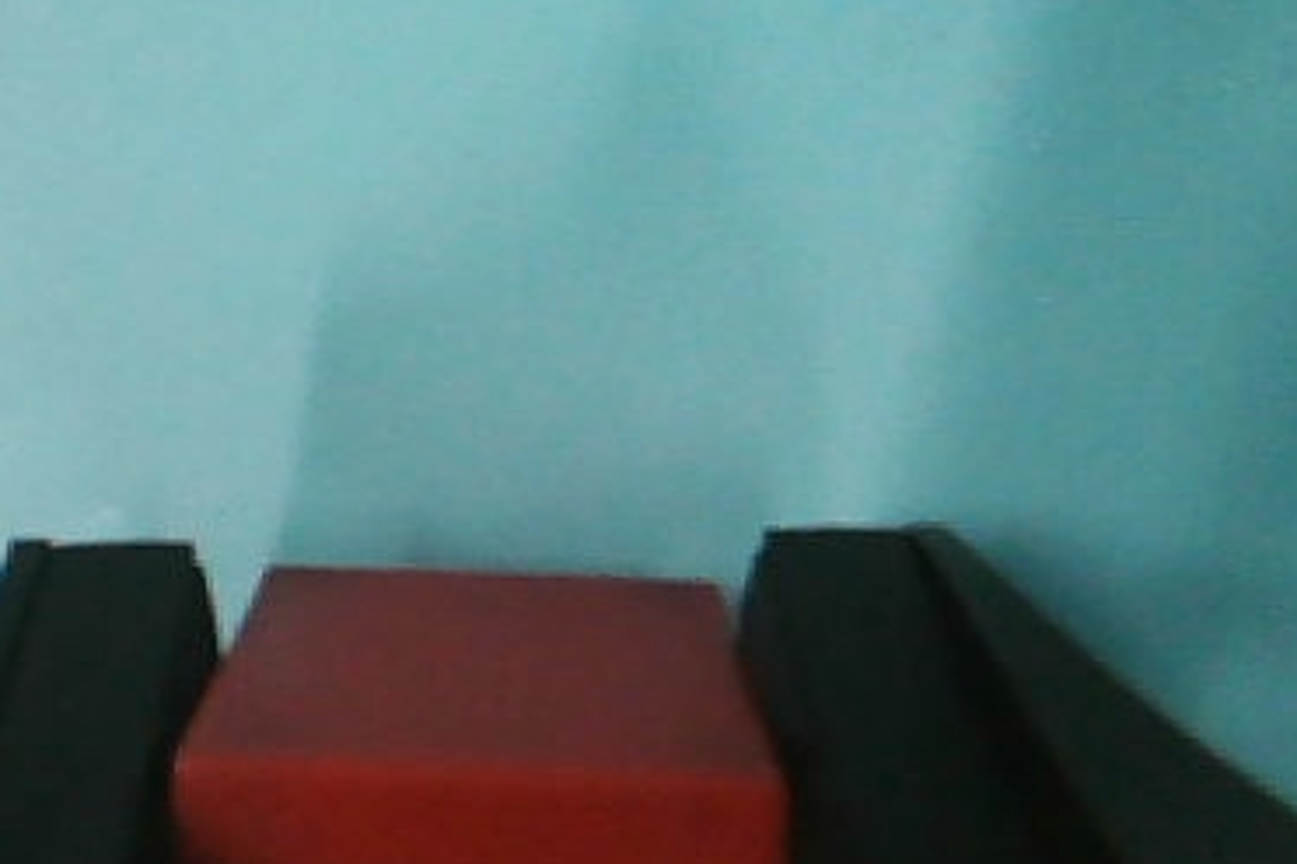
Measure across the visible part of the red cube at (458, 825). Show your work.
Physical size ≈ 3.2 cm
Edge pixels: (180, 825), (784, 825)
Size in pixels = 784 − 180 = 604 px
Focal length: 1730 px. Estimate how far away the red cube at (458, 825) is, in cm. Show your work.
Depth = focal length × physical size ÷ size in pixels = 1730 × 3.2 ÷ 604 = 9.2 cm
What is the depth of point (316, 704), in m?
0.10
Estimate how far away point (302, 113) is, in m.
0.14
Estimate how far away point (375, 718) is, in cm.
10.0
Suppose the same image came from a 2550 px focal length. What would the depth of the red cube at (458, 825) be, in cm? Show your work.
Depth = focal length × physical size ÷ size in pixels = 2550 × 3.2 ÷ 604 = 13.5 cm
